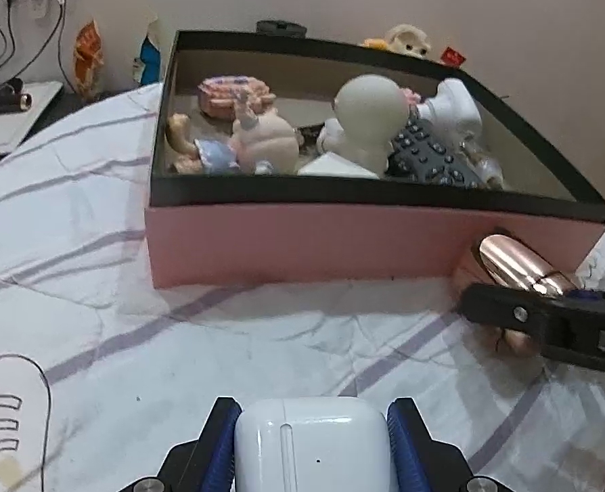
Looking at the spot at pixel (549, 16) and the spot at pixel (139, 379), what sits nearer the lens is the spot at pixel (139, 379).
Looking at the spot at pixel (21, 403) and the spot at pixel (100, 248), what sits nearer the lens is the spot at pixel (21, 403).
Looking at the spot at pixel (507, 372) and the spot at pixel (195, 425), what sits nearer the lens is the spot at pixel (195, 425).
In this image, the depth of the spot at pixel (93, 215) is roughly 211 millimeters.
